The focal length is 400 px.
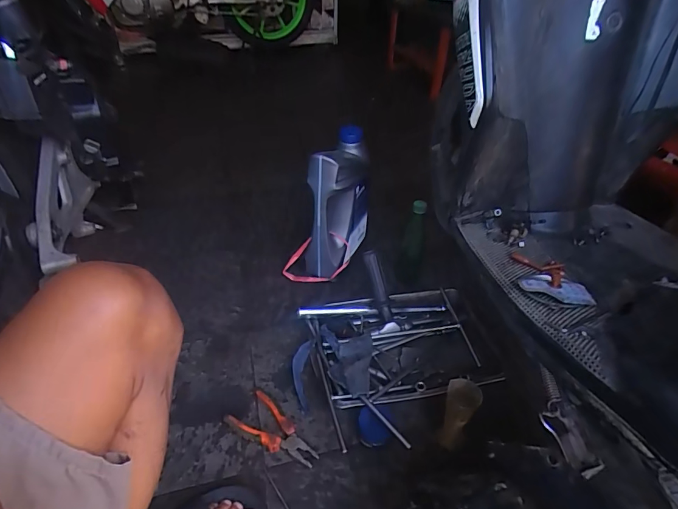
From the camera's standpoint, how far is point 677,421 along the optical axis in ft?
1.07

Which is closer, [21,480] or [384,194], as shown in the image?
[21,480]

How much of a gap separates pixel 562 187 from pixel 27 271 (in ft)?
3.05

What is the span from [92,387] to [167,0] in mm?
2556

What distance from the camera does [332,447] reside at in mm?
678

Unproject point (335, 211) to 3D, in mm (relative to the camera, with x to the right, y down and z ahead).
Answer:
(-7, -94, 891)

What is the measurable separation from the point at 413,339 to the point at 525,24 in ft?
1.91

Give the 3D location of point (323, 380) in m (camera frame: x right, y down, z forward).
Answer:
(-0.029, 0.226, 0.729)

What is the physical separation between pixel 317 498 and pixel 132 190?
1072 millimetres

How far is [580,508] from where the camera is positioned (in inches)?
14.59

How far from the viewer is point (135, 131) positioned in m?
1.31

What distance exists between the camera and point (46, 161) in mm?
760

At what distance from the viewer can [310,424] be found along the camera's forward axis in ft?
2.32

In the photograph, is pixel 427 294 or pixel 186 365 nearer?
pixel 186 365

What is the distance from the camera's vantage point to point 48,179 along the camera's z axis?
76.4cm

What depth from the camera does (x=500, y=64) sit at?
24.82 inches

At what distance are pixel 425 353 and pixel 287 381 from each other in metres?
0.28

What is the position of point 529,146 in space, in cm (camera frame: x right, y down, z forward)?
(32.3, -18.2, 68.4)

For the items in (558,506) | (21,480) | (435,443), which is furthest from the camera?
(435,443)

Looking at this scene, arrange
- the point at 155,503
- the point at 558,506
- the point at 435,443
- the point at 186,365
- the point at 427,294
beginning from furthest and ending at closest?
the point at 427,294, the point at 186,365, the point at 435,443, the point at 155,503, the point at 558,506

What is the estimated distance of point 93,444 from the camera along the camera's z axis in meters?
0.33

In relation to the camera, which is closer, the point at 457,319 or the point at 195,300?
the point at 457,319

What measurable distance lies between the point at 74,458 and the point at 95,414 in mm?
35
